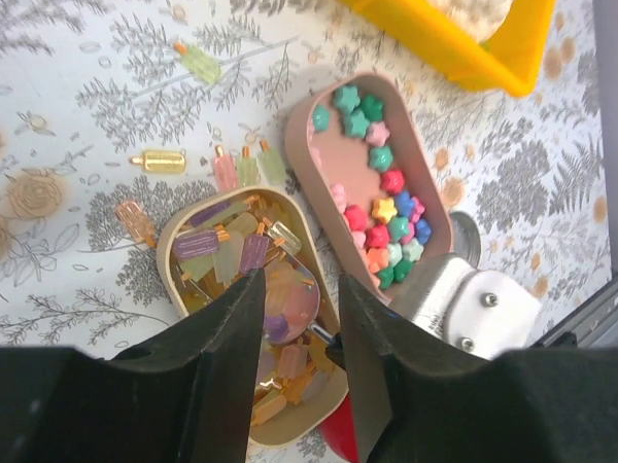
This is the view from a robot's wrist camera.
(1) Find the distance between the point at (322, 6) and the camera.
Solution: 0.329 m
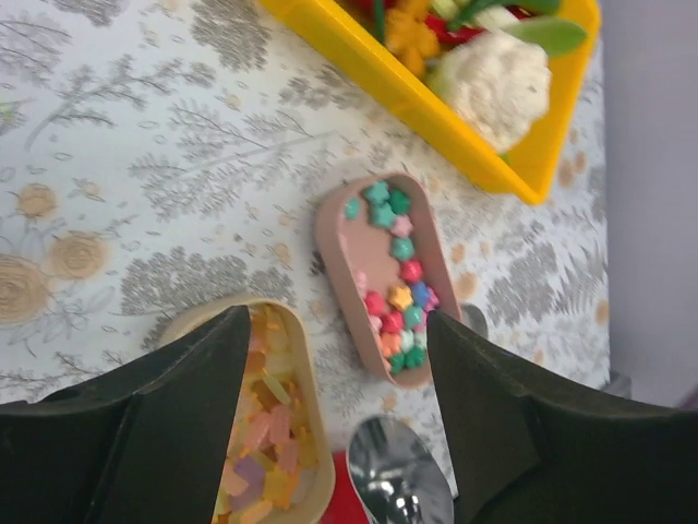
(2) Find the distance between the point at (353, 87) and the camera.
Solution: 0.372 m
